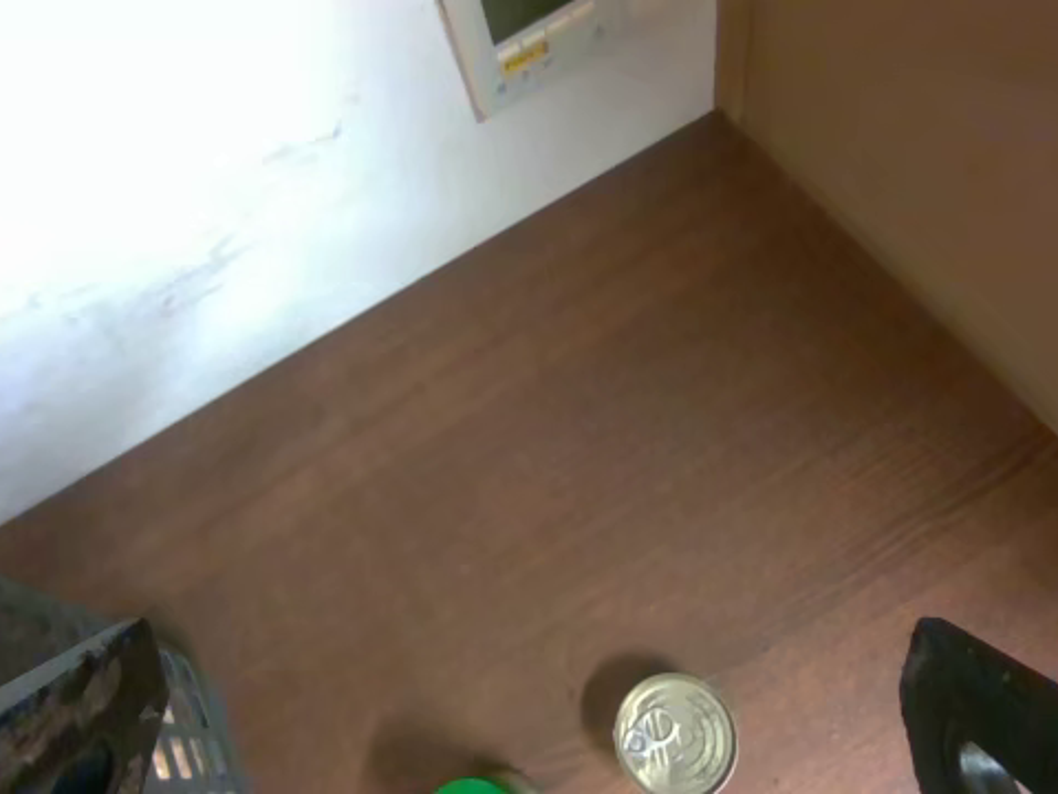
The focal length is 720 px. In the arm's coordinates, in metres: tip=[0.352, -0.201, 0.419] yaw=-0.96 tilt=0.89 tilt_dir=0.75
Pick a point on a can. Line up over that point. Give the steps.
Can: at (673, 728)
Going straight down, the gripper lands at: (641, 723)
Offset right in the image ~ 0.020 m
Offset up in the image ~ -0.003 m
Image right, in the arm's axes = (cos(yaw), sin(yaw)) = (cos(-0.96), sin(-0.96)) = (0.574, -0.819)
Image up, in the arm's axes = (-sin(yaw), cos(yaw)) = (0.819, 0.574)
Move = offset right * image right + offset up * image up = 0.020 * (0.574, -0.819) + (-0.003) * (0.819, 0.574) = (0.009, -0.018) m
Target = tip + move = (0.352, -0.201) + (0.009, -0.018) = (0.361, -0.219) m
Length of the move = sqrt(0.009**2 + (-0.018)**2) = 0.02012 m
Already lined up (within 0.02 m)? 0.02012 >= 0.02, so no
